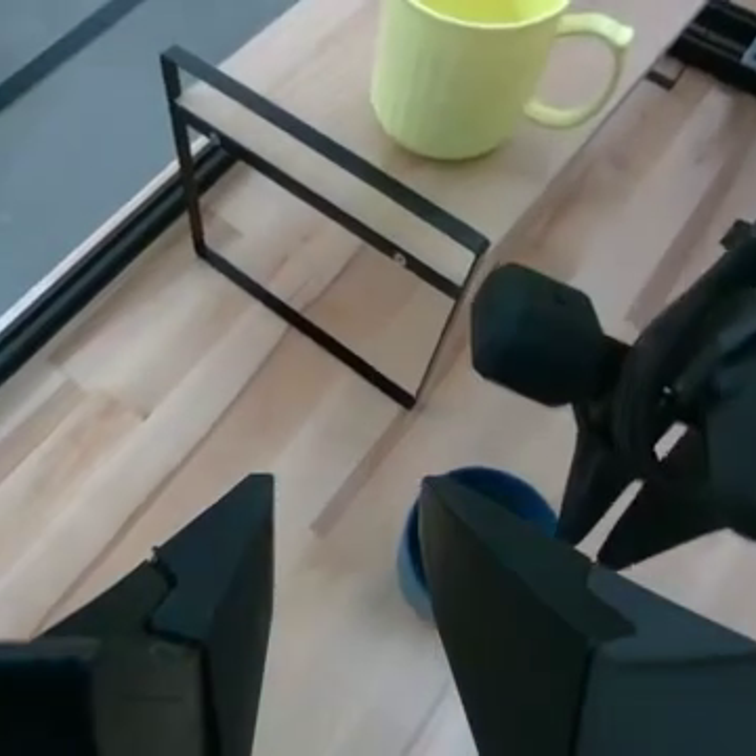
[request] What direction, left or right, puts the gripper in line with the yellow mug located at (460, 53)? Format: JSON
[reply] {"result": "right"}
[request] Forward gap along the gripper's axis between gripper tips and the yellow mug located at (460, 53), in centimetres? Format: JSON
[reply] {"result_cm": 23.5}
